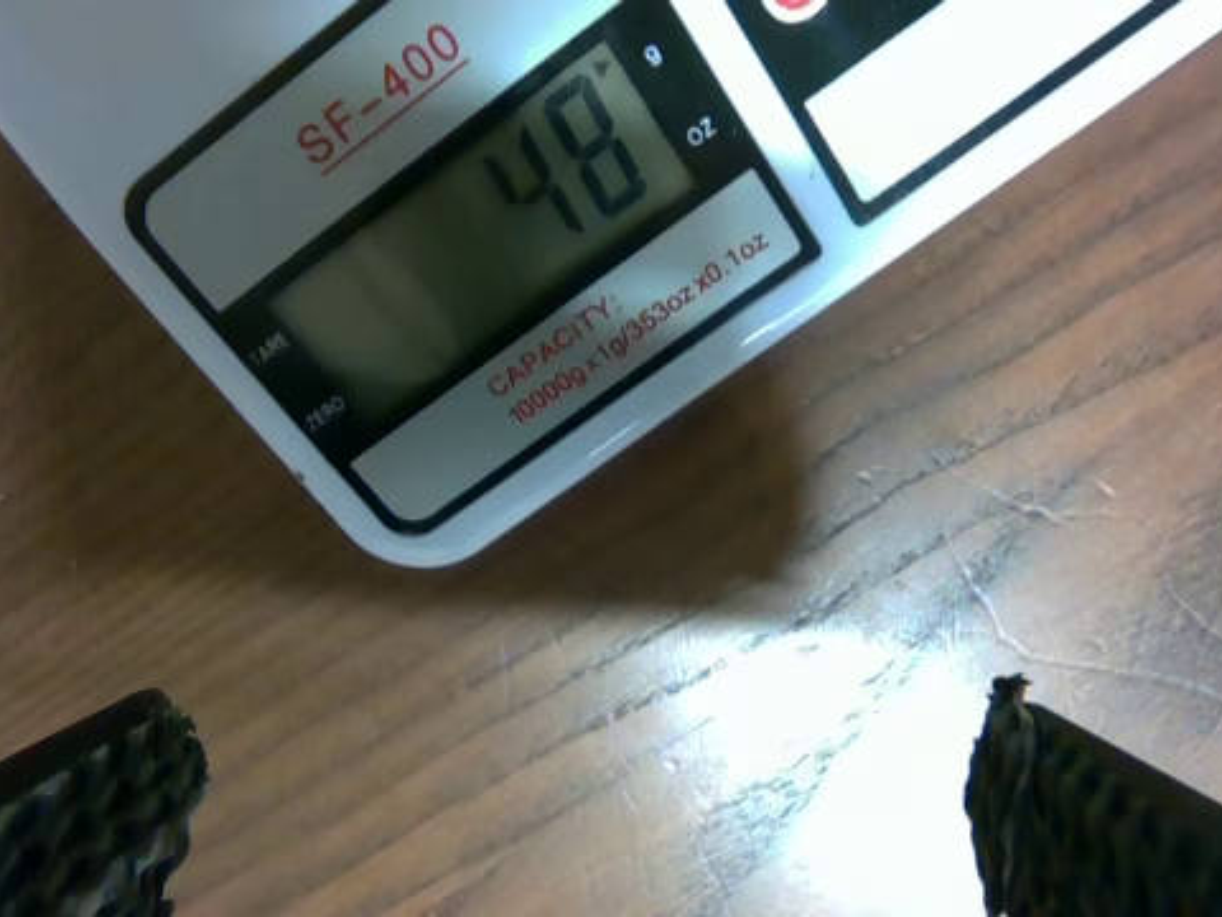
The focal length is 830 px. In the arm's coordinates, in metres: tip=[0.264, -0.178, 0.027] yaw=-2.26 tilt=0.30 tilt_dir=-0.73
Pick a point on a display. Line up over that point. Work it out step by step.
Display: pixel (525, 205)
Going straight down, the gripper lands at: (578, 630)
Gap right in the picture ≈ -0.007 m
Gap up in the picture ≈ 0.063 m
Picture right, in the arm's axes = (cos(yaw), sin(yaw)) = (cos(-2.26), sin(-2.26)) = (-0.636, -0.772)
Picture up, in the arm's axes = (-sin(yaw), cos(yaw)) = (0.772, -0.636)
Move = gap right · picture right + gap up · picture up = -0.007 · (-0.636, -0.772) + 0.063 · (0.772, -0.636) = (0.053, -0.035) m
Target = tip + move = (0.264, -0.178) + (0.053, -0.035) = (0.317, -0.213) m
Length of the move = √(0.053² + (-0.035)²) = 0.064 m
Lined up before the move (within 0.02 m)? 0.064 ≥ 0.02, so no
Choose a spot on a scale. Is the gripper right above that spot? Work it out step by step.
Scale: pixel (469, 215)
Going straight down, the gripper lands at: (578, 630)
Gap right in the picture ≈ -0.014 m
Gap up in the picture ≈ 0.061 m
Picture right, in the arm's axes = (cos(yaw), sin(yaw)) = (cos(-2.26), sin(-2.26)) = (-0.636, -0.772)
Picture up, in the arm's axes = (-sin(yaw), cos(yaw)) = (0.772, -0.636)
Move = gap right · picture right + gap up · picture up = -0.014 · (-0.636, -0.772) + 0.061 · (0.772, -0.636) = (0.056, -0.028) m
Target = tip + move = (0.264, -0.178) + (0.056, -0.028) = (0.320, -0.206) m
Length of the move = √(0.056² + (-0.028)²) = 0.063 m
Lined up (within 0.02 m)? 0.063 ≥ 0.02, so no
